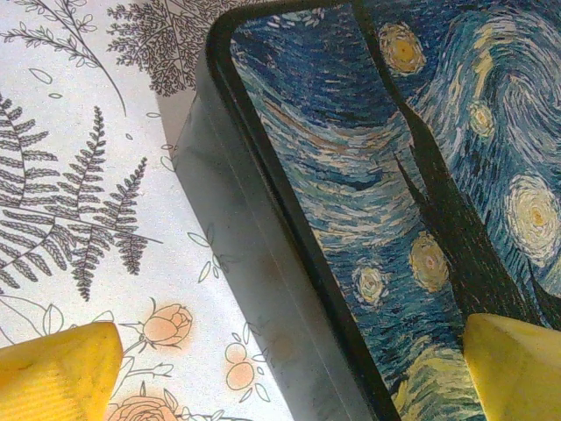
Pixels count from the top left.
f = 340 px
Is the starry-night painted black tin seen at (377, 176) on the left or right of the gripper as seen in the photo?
right

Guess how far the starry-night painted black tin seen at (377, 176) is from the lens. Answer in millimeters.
about 89 mm

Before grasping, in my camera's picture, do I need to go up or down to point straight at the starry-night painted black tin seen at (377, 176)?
up

